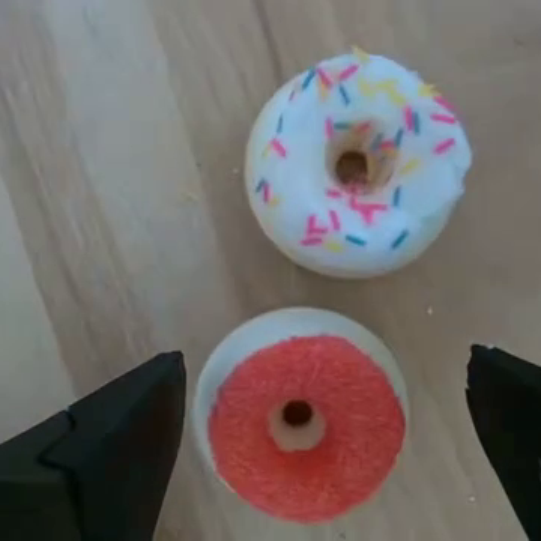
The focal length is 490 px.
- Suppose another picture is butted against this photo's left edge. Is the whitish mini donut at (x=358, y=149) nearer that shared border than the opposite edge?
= no
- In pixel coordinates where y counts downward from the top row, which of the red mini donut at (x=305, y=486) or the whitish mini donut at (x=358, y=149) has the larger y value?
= the red mini donut
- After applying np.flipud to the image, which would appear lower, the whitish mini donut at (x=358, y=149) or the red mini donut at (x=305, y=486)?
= the whitish mini donut
